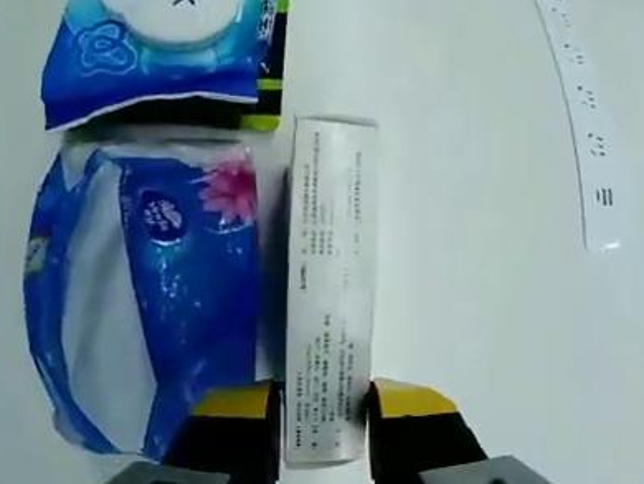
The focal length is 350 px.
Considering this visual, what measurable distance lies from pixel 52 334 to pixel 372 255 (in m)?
0.11

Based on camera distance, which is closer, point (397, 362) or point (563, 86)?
point (397, 362)

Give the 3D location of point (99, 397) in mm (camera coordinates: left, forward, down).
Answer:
(75, 93, 54)

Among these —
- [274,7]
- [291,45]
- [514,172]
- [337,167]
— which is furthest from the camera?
[514,172]

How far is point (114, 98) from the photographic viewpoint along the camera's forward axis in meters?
0.11

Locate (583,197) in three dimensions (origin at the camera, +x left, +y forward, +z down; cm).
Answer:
(-19.2, 20.2, -3.1)

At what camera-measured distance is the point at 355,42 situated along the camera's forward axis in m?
0.18

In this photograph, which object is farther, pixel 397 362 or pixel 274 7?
pixel 397 362

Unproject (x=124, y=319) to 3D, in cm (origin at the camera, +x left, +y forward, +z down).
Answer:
(6.3, 9.8, 2.5)

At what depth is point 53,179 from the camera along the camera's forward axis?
0.389 feet

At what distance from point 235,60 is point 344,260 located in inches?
3.65

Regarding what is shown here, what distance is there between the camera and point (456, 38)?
0.618 feet

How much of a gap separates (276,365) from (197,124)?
0.12m

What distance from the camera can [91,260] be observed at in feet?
0.32

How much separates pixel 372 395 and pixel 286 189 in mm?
103

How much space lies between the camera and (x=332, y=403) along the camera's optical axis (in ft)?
0.35

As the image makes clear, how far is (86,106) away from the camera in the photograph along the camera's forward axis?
0.367ft

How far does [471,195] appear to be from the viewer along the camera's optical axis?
0.18m

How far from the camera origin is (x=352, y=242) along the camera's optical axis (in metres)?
0.11

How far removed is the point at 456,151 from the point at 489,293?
0.276ft

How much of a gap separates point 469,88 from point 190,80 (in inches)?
6.37

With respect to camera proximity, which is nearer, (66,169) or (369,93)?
(66,169)

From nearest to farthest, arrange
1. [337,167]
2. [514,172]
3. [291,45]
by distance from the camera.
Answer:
[337,167] → [291,45] → [514,172]
